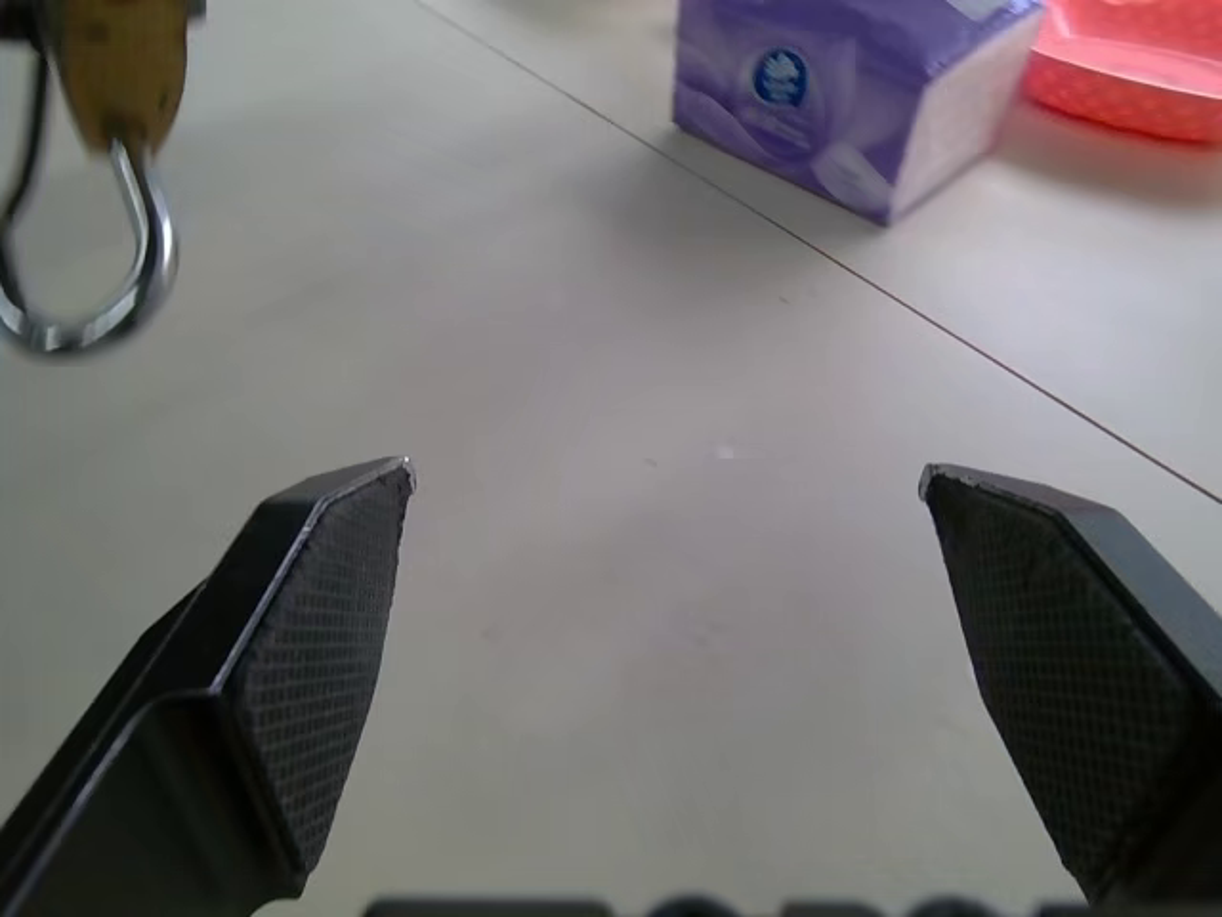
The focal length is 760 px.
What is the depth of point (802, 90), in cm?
28.9
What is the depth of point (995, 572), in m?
0.084
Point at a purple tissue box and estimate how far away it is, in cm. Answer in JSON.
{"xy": [854, 86], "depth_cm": 27.1}
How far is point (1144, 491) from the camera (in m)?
0.221
